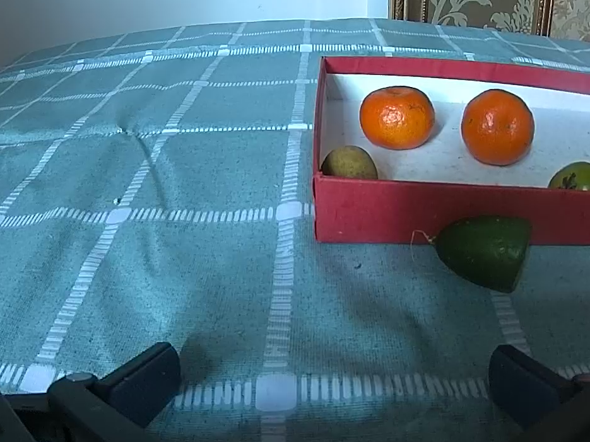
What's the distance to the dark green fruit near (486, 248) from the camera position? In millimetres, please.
Around 172 millimetres.

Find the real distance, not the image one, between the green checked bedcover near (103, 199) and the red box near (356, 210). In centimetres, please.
The distance is about 14.4 centimetres.

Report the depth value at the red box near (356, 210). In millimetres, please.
I'd estimate 196 millimetres.

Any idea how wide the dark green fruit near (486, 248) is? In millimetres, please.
27 millimetres

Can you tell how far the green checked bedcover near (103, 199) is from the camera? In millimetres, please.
Roughly 240 millimetres.

